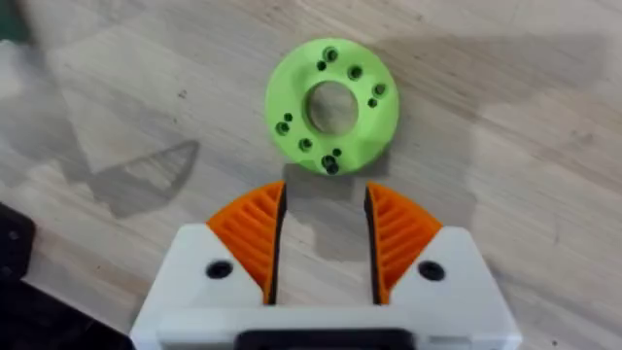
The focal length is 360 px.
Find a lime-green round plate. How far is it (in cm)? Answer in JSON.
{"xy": [327, 59], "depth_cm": 22.9}
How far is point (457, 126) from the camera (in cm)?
24.4
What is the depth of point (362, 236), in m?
0.279
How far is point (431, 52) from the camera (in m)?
0.234
